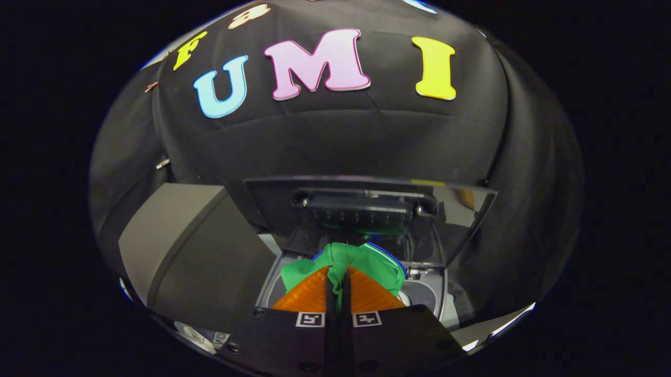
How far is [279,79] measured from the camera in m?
0.452

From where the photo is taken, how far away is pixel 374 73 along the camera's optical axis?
16.06 inches

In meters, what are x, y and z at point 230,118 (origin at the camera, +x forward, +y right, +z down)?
(0.562, -0.477, -0.387)

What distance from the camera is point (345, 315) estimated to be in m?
0.068

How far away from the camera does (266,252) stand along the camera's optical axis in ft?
1.215

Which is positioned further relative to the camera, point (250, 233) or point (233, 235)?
point (250, 233)

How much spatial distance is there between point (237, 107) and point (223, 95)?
0.378 ft

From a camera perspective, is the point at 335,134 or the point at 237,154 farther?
the point at 237,154

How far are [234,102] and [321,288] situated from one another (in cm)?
78.5

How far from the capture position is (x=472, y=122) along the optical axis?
464 mm

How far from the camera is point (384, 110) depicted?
20.06 inches

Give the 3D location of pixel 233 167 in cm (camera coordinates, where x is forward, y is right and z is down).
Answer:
(76.0, -55.1, -16.8)

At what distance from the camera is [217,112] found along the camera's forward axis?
532 mm

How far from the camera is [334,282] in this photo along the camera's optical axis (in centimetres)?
11.0

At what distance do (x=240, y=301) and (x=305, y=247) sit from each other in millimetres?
222

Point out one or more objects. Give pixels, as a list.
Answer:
- bunched green cloth (362, 262)
- small washing machine (428, 293)
- grey box-like block (184, 246)

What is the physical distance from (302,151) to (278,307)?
672 mm

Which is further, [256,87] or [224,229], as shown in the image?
[256,87]
